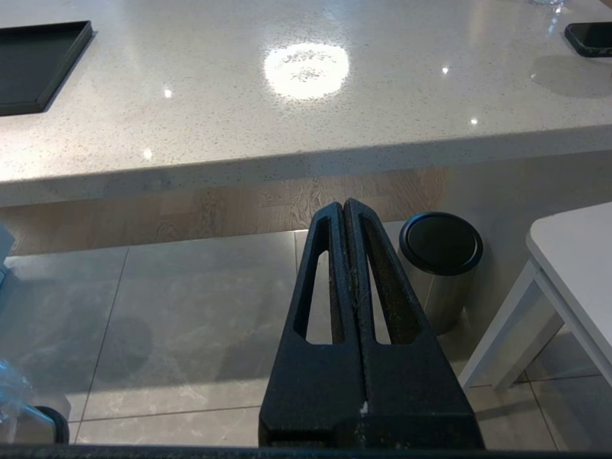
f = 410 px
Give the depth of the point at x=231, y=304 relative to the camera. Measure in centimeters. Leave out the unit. 124.9
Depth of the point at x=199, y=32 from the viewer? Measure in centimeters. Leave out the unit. 64.3
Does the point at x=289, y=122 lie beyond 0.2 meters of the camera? Yes
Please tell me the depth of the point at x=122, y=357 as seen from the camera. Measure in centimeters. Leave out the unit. 115.8
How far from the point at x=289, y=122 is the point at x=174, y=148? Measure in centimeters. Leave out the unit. 13.2
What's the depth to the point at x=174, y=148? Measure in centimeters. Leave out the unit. 45.2
